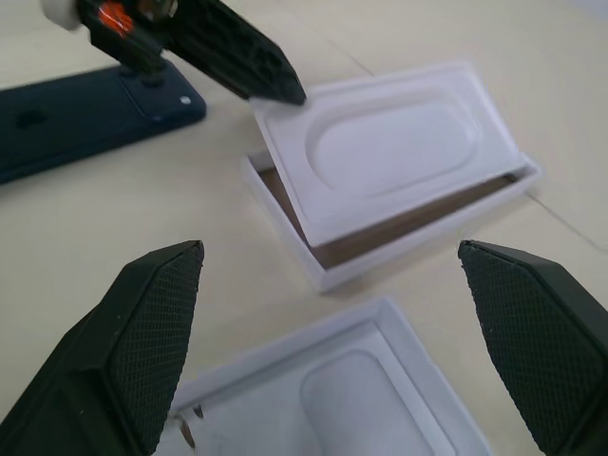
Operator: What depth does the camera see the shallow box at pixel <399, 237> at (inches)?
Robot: 8.0 inches.
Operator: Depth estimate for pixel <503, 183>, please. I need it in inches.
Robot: 9.4 inches.
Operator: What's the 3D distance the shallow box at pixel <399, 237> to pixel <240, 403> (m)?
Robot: 0.115 metres.
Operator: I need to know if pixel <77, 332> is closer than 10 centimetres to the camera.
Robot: Yes.
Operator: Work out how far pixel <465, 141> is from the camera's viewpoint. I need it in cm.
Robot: 23.3 centimetres.
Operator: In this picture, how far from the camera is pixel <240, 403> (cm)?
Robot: 14.6 centimetres.
